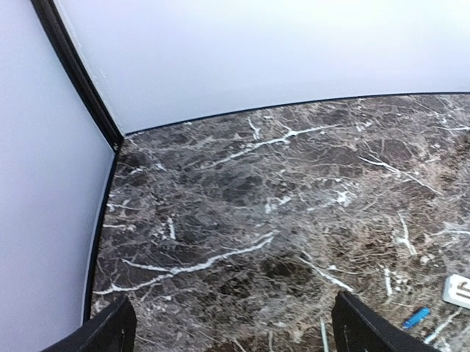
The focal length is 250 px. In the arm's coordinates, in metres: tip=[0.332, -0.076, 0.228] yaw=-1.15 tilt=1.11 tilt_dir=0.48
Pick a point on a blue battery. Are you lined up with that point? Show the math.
Blue battery: pixel (423, 312)
Going straight down, the gripper lands at: (257, 336)
Offset right in the image ≈ 0.218 m
Offset up in the image ≈ -0.012 m, ignoring height (the point only appears above the landing spot because of the viewpoint)
Image right, in the arm's axes = (cos(yaw), sin(yaw)) = (cos(-1.15), sin(-1.15)) = (0.408, -0.913)
Image up, in the arm's axes = (-sin(yaw), cos(yaw)) = (0.913, 0.408)
Move = offset right * image right + offset up * image up = 0.218 * (0.408, -0.913) + (-0.012) * (0.913, 0.408) = (0.078, -0.204) m
Target = tip + move = (0.332, -0.076) + (0.078, -0.204) = (0.410, -0.280) m
Length of the move = sqrt(0.078^2 + (-0.204)^2) = 0.218 m
Lined up (within 0.02 m)? 0.218 >= 0.02, so no
